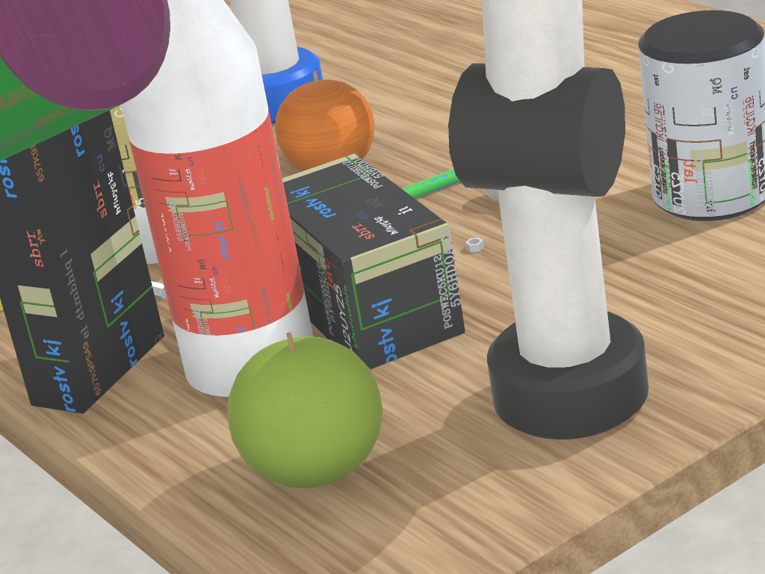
(1) the depth at the nut @ [474, 244], in millimeters? A rough figure will do.
Solution: 1134 mm.
(2) From pixel [82, 155], how far is pixel [146, 418], in millimeters? A rough figure will do.
Solution: 148 mm.
(3) depth check: pixel [612, 60] vs the box @ [372, 261], which is farther
Solution: Pixel [612, 60].
(4) Quick check: how far is pixel [612, 60] from pixel [450, 45], in millimeters? A rough figure will do.
Solution: 142 mm.
